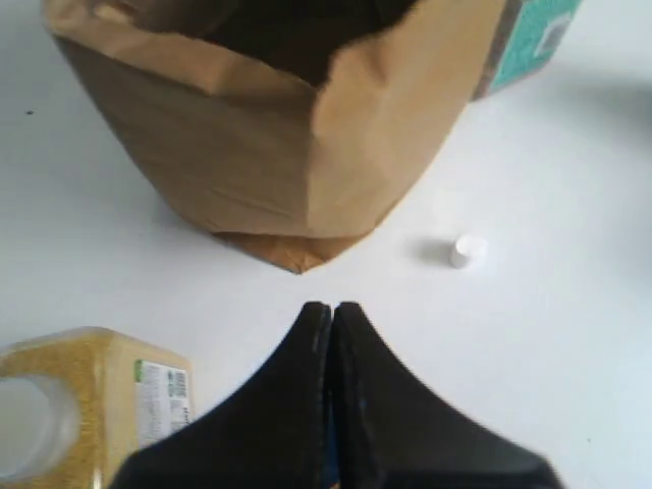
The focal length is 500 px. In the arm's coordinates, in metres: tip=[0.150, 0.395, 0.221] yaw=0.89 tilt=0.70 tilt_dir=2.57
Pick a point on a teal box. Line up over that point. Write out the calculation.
Teal box: at (529, 36)
Spot straight below the gripper: (349, 389)
Error right in the picture ≈ 0.129 m
Error up in the picture ≈ 0.235 m
Picture right, in the arm's axes = (cos(yaw), sin(yaw)) = (cos(0.89), sin(0.89)) = (0.629, 0.777)
Picture up, in the arm's axes = (-sin(yaw), cos(yaw)) = (-0.777, 0.629)
Move = error right × picture right + error up × picture up = 0.129 × (0.629, 0.777) + 0.235 × (-0.777, 0.629) = (-0.101, 0.248) m
Target = tip + move = (0.150, 0.395) + (-0.101, 0.248) = (0.049, 0.643) m
Distance to move = √((-0.101)² + 0.248²) = 0.268 m
Lined up to begin with (within 0.02 m)? 0.268 ≥ 0.02, so no
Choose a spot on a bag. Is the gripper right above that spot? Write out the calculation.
Bag: at (254, 152)
Spot straight below the gripper: (349, 389)
Error right in the picture ≈ -0.033 m
Error up in the picture ≈ 0.082 m
Picture right, in the arm's axes = (cos(yaw), sin(yaw)) = (cos(0.89), sin(0.89)) = (0.629, 0.777)
Picture up, in the arm's axes = (-sin(yaw), cos(yaw)) = (-0.777, 0.629)
Move = error right × picture right + error up × picture up = -0.033 × (0.629, 0.777) + 0.082 × (-0.777, 0.629) = (-0.084, 0.026) m
Target = tip + move = (0.150, 0.395) + (-0.084, 0.026) = (0.066, 0.421) m
Distance to move = √((-0.084)² + 0.026²) = 0.088 m
Lined up (within 0.02 m)? 0.088 ≥ 0.02, so no
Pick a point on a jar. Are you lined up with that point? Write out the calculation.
Jar: at (80, 396)
Spot straight below the gripper: (349, 389)
Error right in the picture ≈ -0.109 m
Error up in the picture ≈ -0.007 m
Picture right, in the arm's axes = (cos(yaw), sin(yaw)) = (cos(0.89), sin(0.89)) = (0.629, 0.777)
Picture up, in the arm's axes = (-sin(yaw), cos(yaw)) = (-0.777, 0.629)
Move = error right × picture right + error up × picture up = -0.109 × (0.629, 0.777) + (-0.007) × (-0.777, 0.629) = (-0.063, -0.089) m
Target = tip + move = (0.150, 0.395) + (-0.063, -0.089) = (0.087, 0.306) m
Distance to move = √((-0.063)² + (-0.089)²) = 0.109 m
Lined up (within 0.02 m)? 0.109 ≥ 0.02, so no
